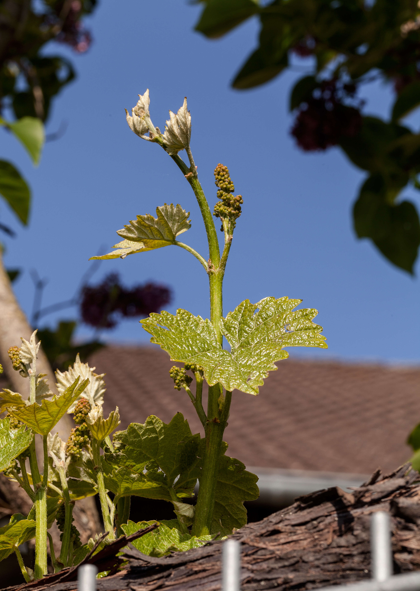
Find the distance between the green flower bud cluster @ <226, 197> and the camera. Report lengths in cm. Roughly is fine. 30 cm
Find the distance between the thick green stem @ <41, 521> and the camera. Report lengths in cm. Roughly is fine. 27 cm
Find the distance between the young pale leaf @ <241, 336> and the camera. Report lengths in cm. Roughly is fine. 29 cm
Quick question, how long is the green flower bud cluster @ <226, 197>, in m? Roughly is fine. 0.03 m
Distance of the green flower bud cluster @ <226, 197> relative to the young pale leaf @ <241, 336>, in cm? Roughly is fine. 6 cm
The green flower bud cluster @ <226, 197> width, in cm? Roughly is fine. 1 cm
